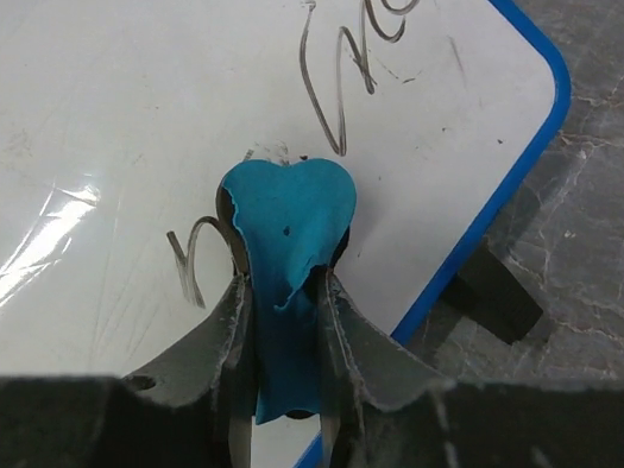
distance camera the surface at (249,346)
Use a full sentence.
The estimated depth of the surface at (249,346) from the camera is 9.2 centimetres.
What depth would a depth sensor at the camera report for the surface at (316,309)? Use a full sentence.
From the viewpoint of this photo, the surface at (316,309) is 13.1 centimetres away.
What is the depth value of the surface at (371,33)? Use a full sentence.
From where the picture was taken, the surface at (371,33) is about 16.1 centimetres away.
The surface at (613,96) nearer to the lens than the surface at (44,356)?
No
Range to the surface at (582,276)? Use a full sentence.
Looking through the camera, the surface at (582,276) is about 18.1 centimetres away.
